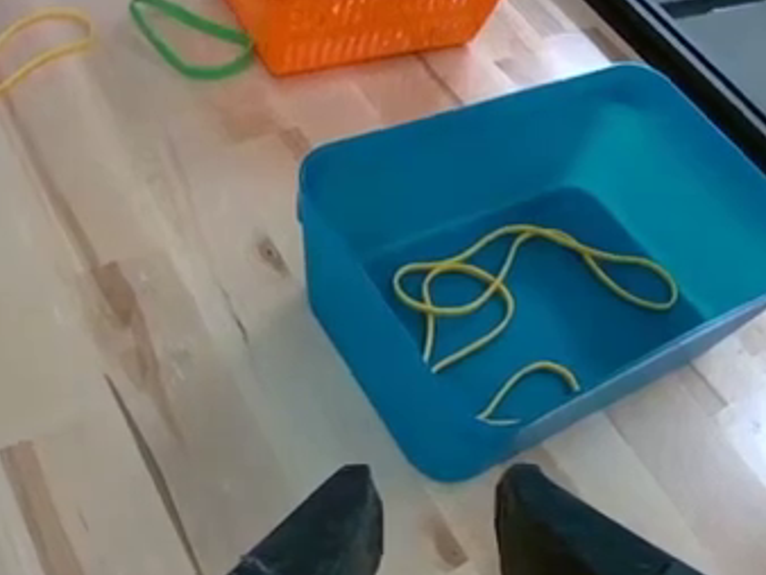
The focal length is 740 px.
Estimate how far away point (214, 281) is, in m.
0.310
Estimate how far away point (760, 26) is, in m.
2.106
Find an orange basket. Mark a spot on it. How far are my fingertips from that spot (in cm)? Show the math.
Where the fingertips would meet: pixel (449, 501), depth ≈ 10.9 cm
Orange basket: pixel (322, 21), depth ≈ 35.5 cm
Forward = object depth - fingertip depth = 35.5 - 10.9 = 24.6 cm
Right of the fingertips ≈ -3.7 cm
Down from the fingertips ≈ -19.0 cm
Straight-line distance = sqrt(forward^2 + right^2 + down^2) = sqrt(24.6^2 + (-3.7)^2 + (-19.0)^2) = 31.3 cm
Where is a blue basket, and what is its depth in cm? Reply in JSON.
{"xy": [590, 157], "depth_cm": 35.9}
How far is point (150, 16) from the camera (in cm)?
38.8
